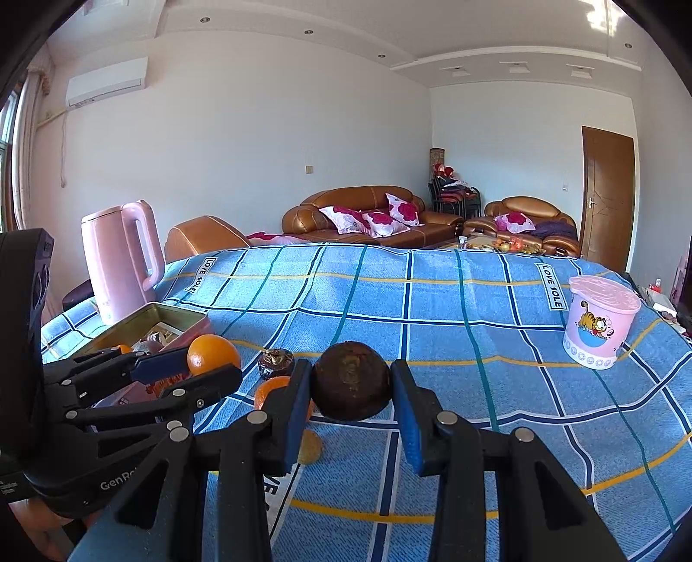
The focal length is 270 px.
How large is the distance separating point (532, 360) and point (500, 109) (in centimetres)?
449.9

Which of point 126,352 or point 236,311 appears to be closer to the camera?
point 126,352

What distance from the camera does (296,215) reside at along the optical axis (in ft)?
8.103

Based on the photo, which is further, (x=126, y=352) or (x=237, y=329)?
(x=237, y=329)

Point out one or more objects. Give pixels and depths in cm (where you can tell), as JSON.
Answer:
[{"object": "pink cartoon bucket", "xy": [598, 323]}, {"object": "air conditioner", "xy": [106, 82]}, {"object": "wooden door", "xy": [607, 194]}, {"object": "dark brown round fruit", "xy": [352, 380], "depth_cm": 11.0}]

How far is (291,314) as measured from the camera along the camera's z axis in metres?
0.352

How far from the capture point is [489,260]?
1.238 feet

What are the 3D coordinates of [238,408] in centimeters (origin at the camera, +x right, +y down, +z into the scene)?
(-9.8, 9.8, 20.7)

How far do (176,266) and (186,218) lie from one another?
1882mm

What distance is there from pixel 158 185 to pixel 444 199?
141.77 inches

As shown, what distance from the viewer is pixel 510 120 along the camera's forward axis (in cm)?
280.3

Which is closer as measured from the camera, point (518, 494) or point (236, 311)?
point (518, 494)

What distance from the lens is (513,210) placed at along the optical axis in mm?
2986

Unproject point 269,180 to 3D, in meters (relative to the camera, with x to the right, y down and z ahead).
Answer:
(-0.794, -1.173, 2.393)

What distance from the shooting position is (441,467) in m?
0.061

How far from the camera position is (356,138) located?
2.921 meters

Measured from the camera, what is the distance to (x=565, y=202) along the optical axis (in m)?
2.671

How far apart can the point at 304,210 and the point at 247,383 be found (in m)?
2.457
